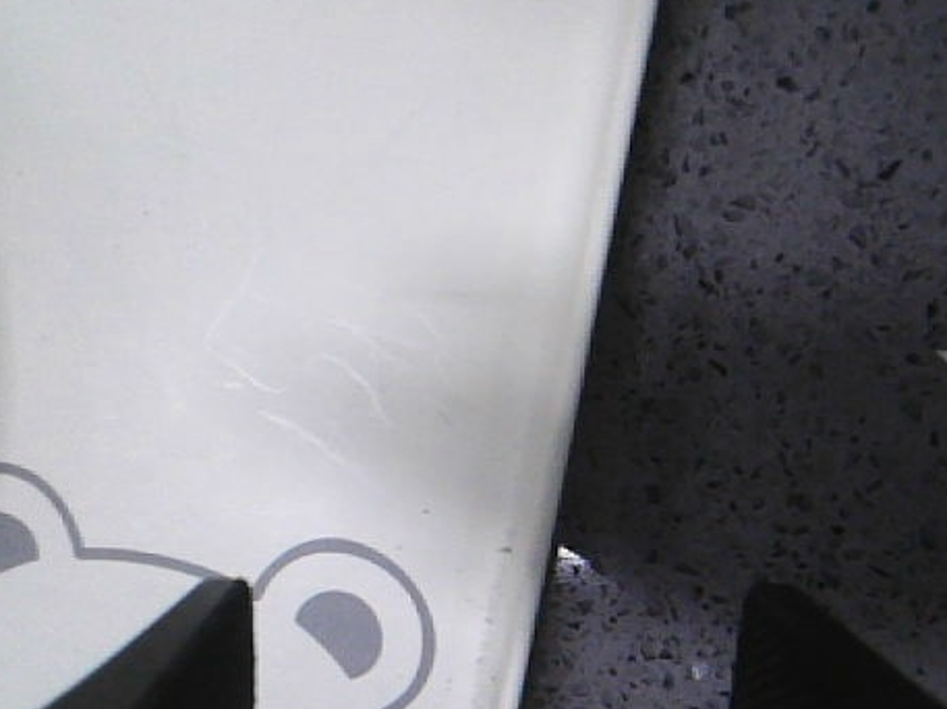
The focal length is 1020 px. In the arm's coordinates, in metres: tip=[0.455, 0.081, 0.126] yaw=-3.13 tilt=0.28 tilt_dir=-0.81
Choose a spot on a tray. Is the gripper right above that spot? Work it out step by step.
Tray: pixel (318, 247)
Where the gripper would land: (563, 519)
Gap right in the image: about -0.043 m
Gap up in the image: about 0.045 m
Image right, in the arm's axes = (cos(yaw), sin(yaw)) = (cos(-3.13), sin(-3.13)) = (-1.000, -0.012)
Image up, in the arm's axes = (-sin(yaw), cos(yaw)) = (0.012, -1.000)
Move = gap right * image right + gap up * image up = -0.043 * (-1.000, -0.012) + 0.045 * (0.012, -1.000) = (0.044, -0.044) m
Goal = tip + move = (0.455, 0.081) + (0.044, -0.044) = (0.499, 0.037) m
Distance to move = sqrt(0.044^2 + (-0.044)^2) = 0.062 m
Lined up (within 0.02 m)? 0.062 >= 0.02, so no
